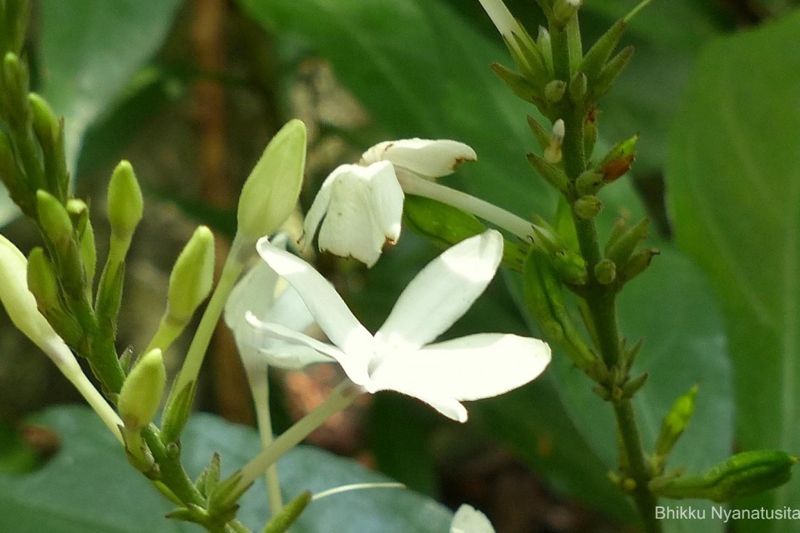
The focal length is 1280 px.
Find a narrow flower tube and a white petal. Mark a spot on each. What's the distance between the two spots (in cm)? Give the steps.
Narrow flower tube: pixel (35, 322), depth ≈ 13.5 cm
White petal: pixel (467, 366), depth ≈ 12.1 cm
Offset in the image plane ≈ 4.4 cm
Depth offset = 13.5 - 12.1 = 1.4 cm
Distance = √(offset in the image plane² + depth offset²) = √(4.4² + 1.4²) = 4.6 cm
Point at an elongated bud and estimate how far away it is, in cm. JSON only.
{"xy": [731, 478], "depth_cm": 14.1}
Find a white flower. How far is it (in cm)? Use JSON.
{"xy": [415, 330], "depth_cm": 12.5}
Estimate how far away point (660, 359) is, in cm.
20.2
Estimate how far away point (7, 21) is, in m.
0.127
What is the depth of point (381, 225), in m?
0.127
